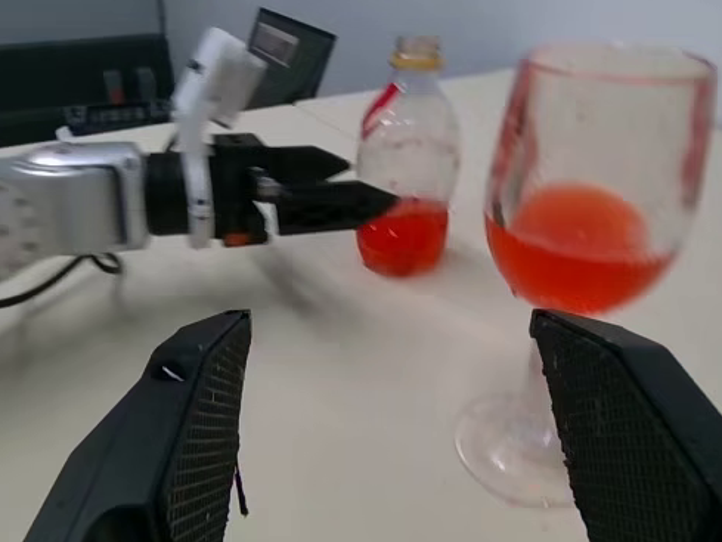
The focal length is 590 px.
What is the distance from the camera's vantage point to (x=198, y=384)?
7.2 cm

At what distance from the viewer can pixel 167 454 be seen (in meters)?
0.063

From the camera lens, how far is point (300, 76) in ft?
2.918

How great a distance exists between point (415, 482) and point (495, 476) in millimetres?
35

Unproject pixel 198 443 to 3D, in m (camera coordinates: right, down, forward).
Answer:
(-0.020, 0.021, 0.070)

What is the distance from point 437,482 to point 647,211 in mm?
141

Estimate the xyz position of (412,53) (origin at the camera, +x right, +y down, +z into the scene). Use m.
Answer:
(0.029, -0.125, 0.337)

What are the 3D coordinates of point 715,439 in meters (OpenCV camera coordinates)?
(0.039, 0.019, 0.066)

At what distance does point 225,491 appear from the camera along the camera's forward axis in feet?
0.265

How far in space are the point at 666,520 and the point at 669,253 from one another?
144mm

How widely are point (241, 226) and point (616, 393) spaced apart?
0.273 meters

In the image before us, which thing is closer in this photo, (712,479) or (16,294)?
(712,479)

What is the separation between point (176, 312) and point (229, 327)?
284mm

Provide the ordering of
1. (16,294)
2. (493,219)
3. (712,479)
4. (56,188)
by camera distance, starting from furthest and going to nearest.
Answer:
(16,294), (56,188), (493,219), (712,479)

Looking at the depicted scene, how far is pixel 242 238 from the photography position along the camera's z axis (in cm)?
33.1

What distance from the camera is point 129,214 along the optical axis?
305 mm

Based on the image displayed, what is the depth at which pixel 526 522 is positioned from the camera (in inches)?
9.42

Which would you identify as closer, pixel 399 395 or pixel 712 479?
pixel 712 479

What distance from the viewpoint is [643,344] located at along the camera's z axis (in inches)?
3.18

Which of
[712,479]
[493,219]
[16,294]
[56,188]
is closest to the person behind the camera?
[712,479]

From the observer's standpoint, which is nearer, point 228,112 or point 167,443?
point 167,443

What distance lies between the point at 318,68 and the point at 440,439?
2.339 feet

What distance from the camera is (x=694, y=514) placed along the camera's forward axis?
6.2cm
